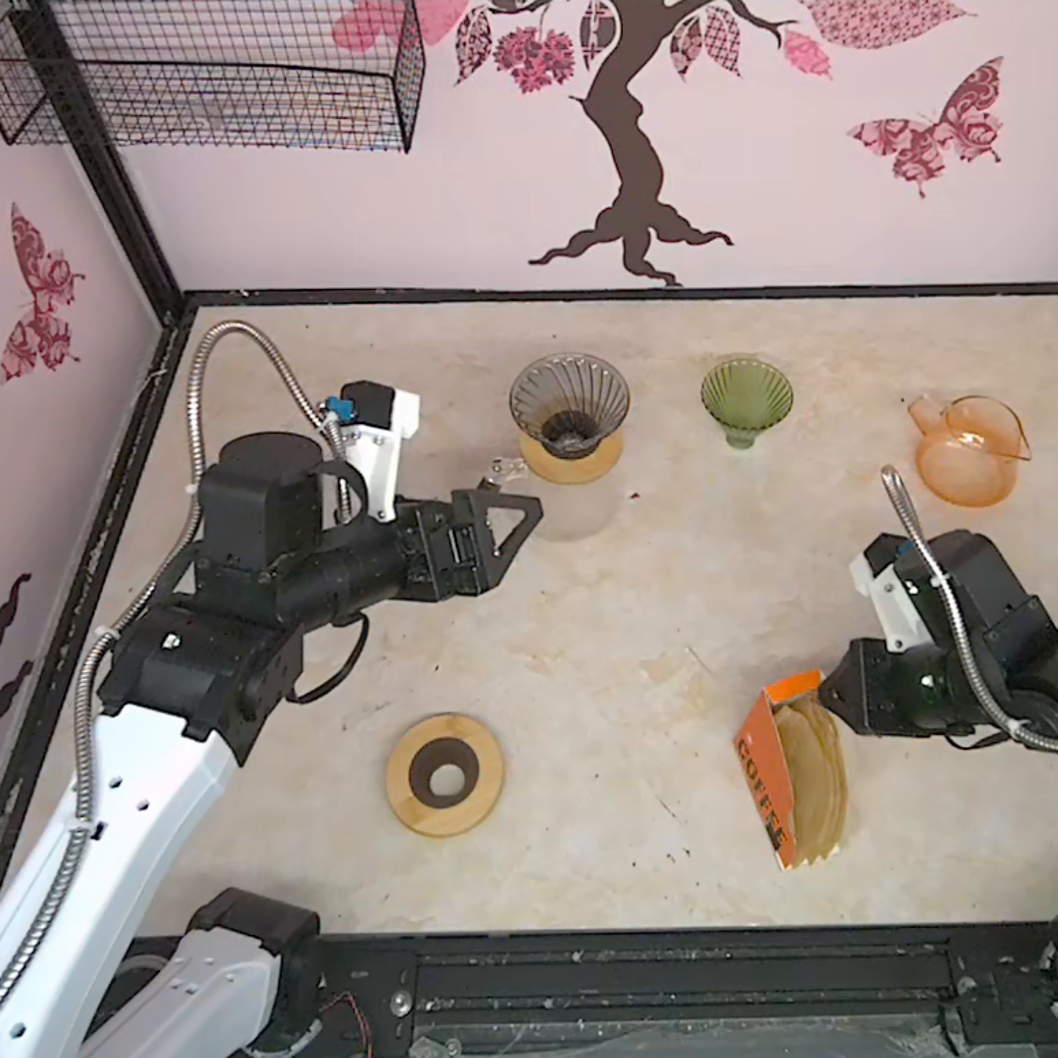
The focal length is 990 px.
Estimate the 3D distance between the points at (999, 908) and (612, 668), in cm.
37.2
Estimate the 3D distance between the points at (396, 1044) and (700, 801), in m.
0.295
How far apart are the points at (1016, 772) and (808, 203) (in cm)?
66.2
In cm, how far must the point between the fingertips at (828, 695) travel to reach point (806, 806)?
9.1
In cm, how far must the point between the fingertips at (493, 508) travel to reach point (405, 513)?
10.9
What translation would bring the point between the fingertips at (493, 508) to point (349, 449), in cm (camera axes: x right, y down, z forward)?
-8.4, -4.9, -8.6
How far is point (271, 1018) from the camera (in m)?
0.643
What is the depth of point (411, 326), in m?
1.212
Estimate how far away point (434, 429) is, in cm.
110.2
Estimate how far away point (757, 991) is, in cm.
77.1
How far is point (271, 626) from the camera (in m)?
0.553
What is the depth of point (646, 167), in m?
1.154
